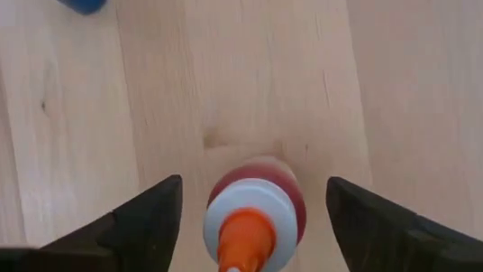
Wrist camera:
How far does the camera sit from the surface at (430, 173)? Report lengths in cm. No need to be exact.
16

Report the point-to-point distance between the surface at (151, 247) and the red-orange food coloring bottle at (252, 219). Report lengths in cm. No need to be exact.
3

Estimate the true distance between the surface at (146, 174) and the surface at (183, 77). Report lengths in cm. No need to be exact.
7

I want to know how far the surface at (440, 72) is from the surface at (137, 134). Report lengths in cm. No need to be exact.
18

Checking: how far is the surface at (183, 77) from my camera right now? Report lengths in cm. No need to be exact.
19

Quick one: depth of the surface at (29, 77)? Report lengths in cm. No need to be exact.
20

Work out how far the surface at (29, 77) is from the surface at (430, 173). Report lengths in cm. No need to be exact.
27

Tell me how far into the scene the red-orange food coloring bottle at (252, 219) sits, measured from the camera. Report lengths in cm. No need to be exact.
8

